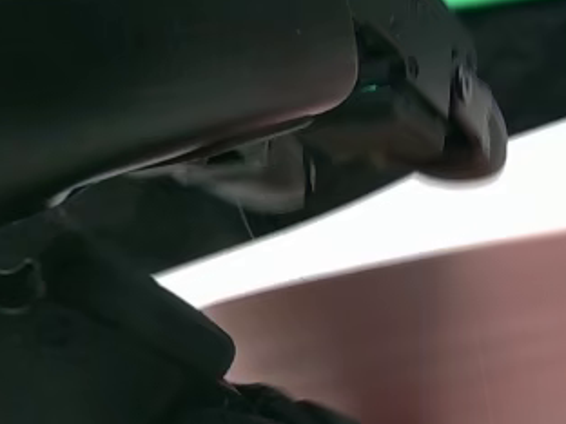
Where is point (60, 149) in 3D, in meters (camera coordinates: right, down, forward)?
(-0.020, -0.006, 0.069)

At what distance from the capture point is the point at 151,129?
0.07 meters

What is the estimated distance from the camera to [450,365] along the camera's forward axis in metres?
0.14

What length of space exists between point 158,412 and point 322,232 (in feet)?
1.34

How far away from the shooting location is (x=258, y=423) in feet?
0.34

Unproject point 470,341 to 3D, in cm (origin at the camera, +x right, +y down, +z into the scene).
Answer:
(3.6, 2.5, 13.4)

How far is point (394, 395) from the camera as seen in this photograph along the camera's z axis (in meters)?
0.14

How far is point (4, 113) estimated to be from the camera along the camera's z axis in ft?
0.21

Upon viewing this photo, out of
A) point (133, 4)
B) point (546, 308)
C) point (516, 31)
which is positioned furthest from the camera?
point (516, 31)

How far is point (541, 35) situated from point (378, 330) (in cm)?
83.8

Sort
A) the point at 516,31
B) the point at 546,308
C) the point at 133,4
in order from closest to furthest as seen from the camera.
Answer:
the point at 133,4 → the point at 546,308 → the point at 516,31

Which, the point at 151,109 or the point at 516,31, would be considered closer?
the point at 151,109

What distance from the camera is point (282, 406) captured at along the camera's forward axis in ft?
0.36

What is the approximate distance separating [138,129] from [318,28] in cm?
2.7

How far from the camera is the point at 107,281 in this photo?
100mm

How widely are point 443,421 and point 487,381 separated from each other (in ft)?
0.04

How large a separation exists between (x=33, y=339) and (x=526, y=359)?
0.09 m

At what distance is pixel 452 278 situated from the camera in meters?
0.13

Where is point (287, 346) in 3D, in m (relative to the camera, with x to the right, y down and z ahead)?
(0.001, 0.027, 0.141)

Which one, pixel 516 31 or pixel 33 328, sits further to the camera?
pixel 516 31

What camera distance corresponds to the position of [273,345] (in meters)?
0.14

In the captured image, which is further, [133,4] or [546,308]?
[546,308]

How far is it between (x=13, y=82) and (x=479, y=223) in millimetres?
389
